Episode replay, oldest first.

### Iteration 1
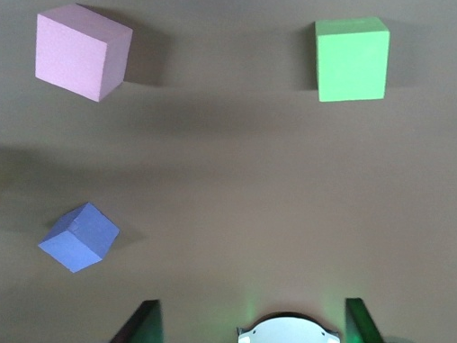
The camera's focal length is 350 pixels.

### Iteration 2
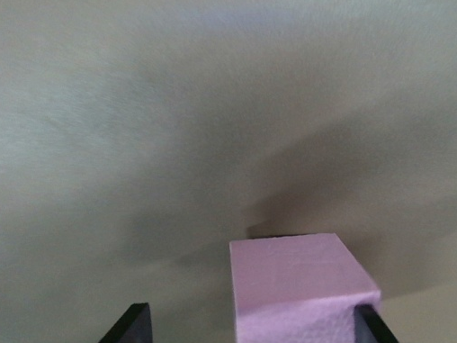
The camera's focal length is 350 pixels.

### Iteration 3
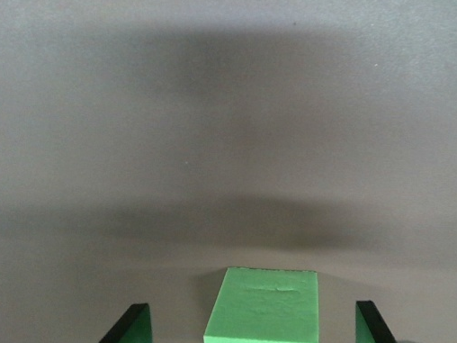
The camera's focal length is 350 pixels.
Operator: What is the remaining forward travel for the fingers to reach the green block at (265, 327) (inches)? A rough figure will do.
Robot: 1 in
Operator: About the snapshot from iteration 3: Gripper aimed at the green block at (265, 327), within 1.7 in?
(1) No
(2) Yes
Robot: 2
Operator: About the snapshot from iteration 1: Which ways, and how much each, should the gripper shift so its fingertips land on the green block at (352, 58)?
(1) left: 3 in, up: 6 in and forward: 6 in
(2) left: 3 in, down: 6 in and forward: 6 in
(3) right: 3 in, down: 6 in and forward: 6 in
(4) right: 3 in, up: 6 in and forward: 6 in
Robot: 4
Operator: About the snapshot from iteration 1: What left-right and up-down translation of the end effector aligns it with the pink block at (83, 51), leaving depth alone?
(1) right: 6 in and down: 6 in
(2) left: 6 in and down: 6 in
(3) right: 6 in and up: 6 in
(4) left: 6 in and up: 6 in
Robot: 4
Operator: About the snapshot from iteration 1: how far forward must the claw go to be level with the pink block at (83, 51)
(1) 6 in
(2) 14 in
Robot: 1
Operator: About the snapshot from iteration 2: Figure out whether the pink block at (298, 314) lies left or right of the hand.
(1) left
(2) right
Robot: 2
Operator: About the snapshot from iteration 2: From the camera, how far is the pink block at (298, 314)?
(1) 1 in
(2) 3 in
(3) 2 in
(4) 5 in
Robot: 4
